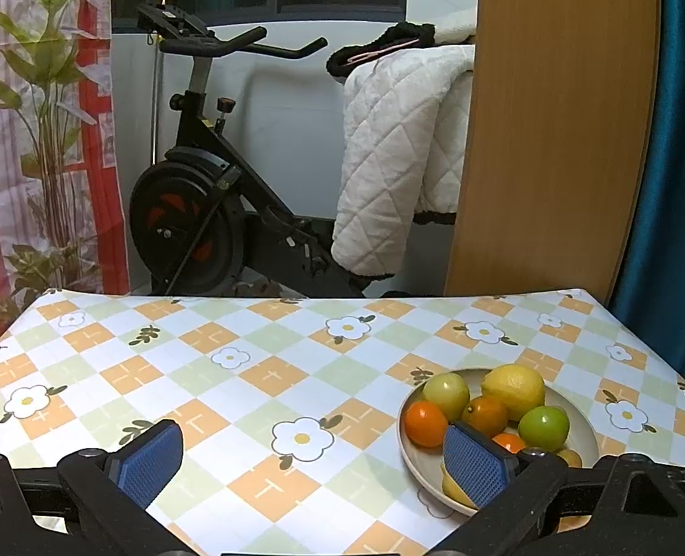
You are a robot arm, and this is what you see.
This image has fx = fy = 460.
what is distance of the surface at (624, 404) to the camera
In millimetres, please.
457

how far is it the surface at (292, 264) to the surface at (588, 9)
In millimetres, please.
996

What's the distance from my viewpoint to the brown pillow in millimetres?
Not found.

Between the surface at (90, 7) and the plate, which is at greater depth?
surface at (90, 7)

